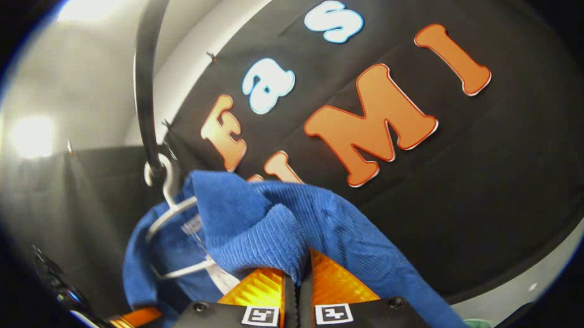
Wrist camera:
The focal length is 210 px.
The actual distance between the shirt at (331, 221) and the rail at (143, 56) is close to 222 mm.
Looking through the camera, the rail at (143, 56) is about 98 mm away.
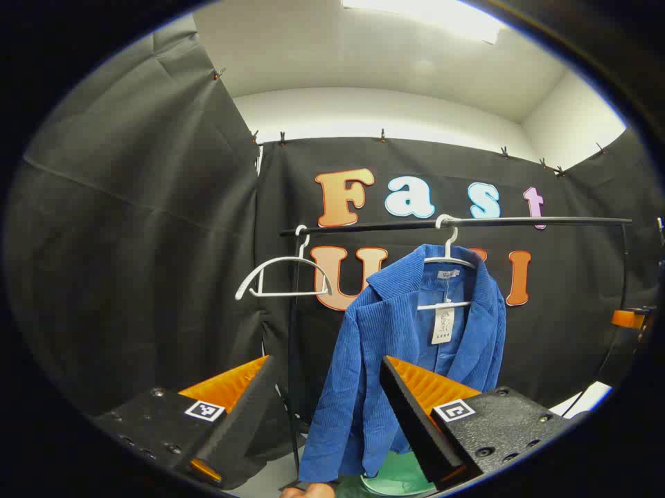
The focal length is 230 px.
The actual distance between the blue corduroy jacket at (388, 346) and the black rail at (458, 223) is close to 285 mm.
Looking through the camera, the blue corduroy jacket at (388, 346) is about 272 mm away.
